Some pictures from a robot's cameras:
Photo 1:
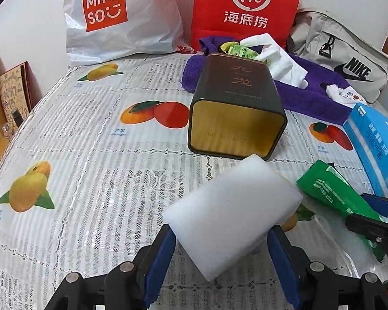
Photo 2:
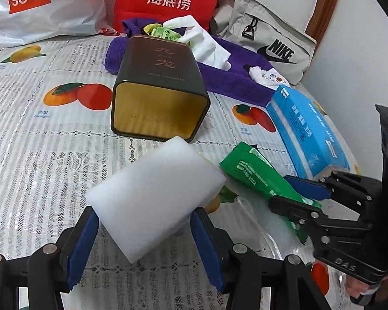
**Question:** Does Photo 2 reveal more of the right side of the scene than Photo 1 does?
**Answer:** yes

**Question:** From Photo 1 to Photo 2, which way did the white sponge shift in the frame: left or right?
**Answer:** left

